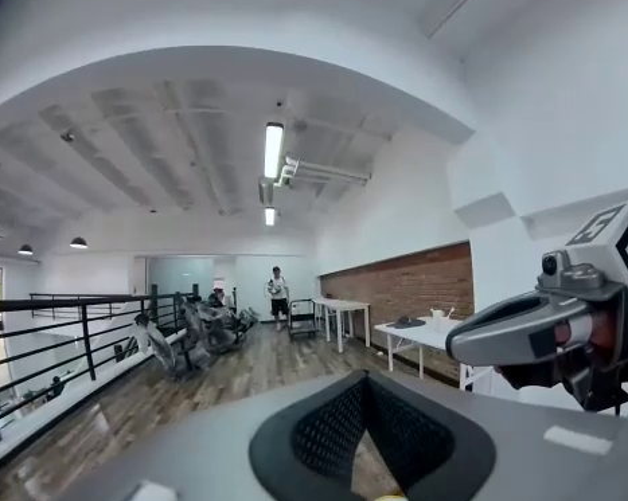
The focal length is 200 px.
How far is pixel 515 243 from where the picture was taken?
896 mm

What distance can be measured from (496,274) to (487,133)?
39.49 inches

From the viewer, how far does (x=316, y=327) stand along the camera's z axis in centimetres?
446.6

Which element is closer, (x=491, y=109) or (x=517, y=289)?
(x=517, y=289)

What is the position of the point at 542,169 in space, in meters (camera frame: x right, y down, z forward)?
(1.316, -0.556, 0.712)

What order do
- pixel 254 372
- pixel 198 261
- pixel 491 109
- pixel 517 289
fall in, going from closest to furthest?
pixel 517 289 < pixel 491 109 < pixel 254 372 < pixel 198 261

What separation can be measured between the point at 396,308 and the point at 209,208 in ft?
18.666

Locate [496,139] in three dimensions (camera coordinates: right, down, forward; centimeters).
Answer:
(122.2, -85.4, 99.1)

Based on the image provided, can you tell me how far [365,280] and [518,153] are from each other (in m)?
2.861

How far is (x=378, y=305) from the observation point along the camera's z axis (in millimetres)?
2942

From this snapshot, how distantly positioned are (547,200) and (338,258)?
12.353ft

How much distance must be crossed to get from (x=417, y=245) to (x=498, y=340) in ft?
6.913

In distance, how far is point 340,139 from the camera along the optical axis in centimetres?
291.3

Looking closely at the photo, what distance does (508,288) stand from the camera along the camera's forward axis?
91.3cm

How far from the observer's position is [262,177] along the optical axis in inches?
133.29

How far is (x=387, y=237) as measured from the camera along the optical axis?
2528mm

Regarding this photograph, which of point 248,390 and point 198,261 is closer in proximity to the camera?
point 248,390

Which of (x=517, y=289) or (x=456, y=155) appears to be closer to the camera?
(x=517, y=289)

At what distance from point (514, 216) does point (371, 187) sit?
2.273m

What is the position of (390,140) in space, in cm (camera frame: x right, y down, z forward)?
(98.9, -156.6, 254.3)

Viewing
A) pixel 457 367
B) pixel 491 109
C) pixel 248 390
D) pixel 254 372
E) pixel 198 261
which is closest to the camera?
pixel 491 109

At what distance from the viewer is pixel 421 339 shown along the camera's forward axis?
100.6 cm

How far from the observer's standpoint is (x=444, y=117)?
1.022 meters
